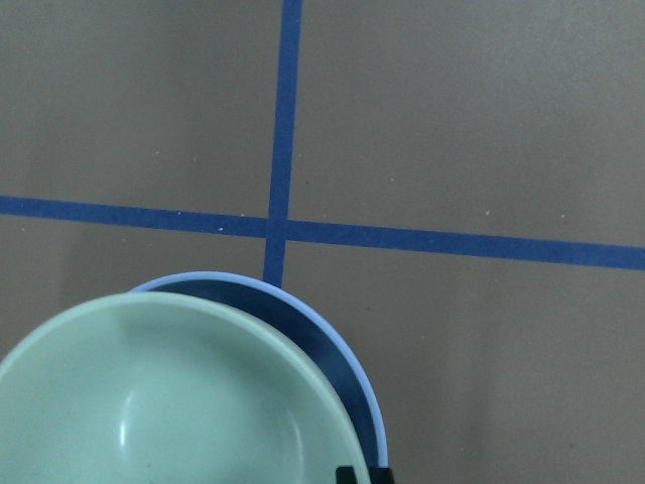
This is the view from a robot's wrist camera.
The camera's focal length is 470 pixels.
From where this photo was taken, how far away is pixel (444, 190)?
Close to 21.7 centimetres.
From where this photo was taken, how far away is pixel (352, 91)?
Close to 22.4 centimetres.
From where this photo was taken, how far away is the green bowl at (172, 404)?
Close to 19.5 centimetres.
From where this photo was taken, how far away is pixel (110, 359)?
Close to 18.8 centimetres.
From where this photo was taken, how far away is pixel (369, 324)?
Close to 22.2 centimetres.
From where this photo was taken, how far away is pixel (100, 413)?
Close to 19.2 centimetres.
